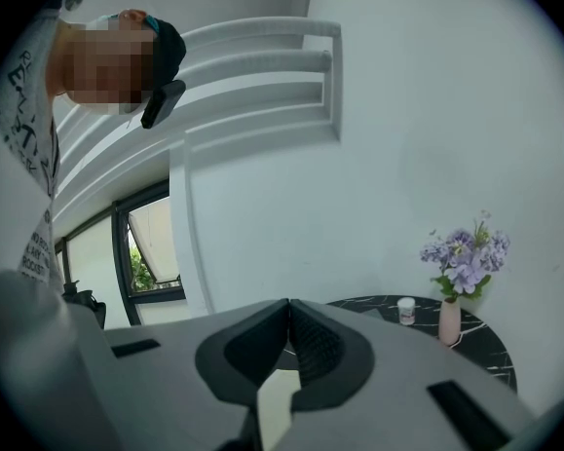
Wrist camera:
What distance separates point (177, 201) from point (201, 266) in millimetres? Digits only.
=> 374
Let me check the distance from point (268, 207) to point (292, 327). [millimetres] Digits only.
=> 688
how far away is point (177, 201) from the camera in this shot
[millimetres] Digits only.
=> 712
